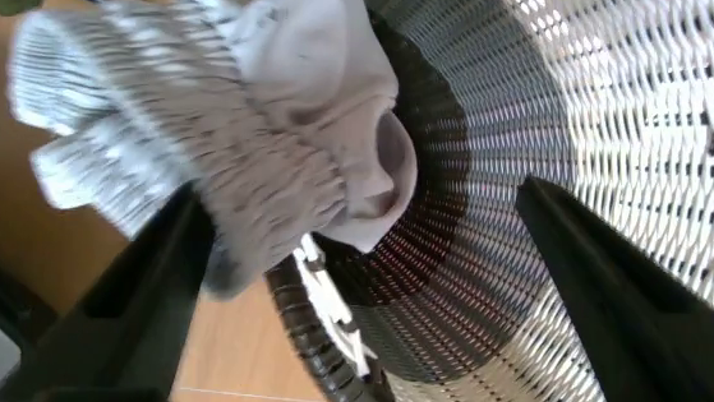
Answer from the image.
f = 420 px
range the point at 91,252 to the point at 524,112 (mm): 583
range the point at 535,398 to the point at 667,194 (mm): 227
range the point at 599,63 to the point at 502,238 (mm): 232
